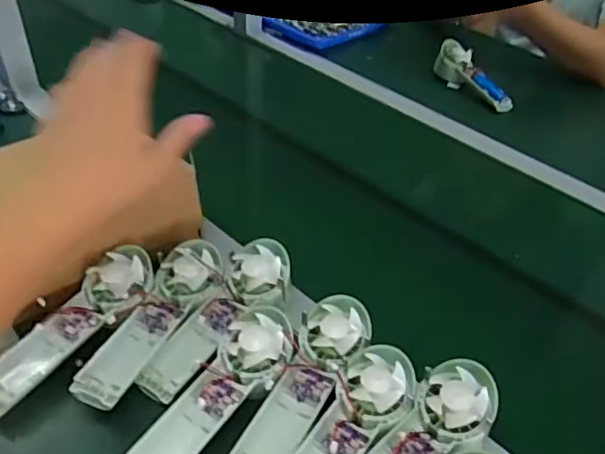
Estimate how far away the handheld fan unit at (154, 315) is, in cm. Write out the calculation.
Edge pixels: (215, 247), (78, 400)
True span ≈ 18.2 cm
Span in the image = √((215 − 78)² + (400 − 247)²) = 205 px
Focal length ≈ 570 px
Distance from the camera = focal length × true span / span in the image = 570 × 18.2 / 205 = 50.6 cm
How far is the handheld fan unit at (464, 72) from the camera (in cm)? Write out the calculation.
Edge pixels: (435, 58), (513, 105)
True span ≈ 16.1 cm
Span in the image = √((513 − 435)² + (105 − 58)²) = 91 px
Distance from the camera = focal length × true span / span in the image = 570 × 16.1 / 91 = 100.8 cm
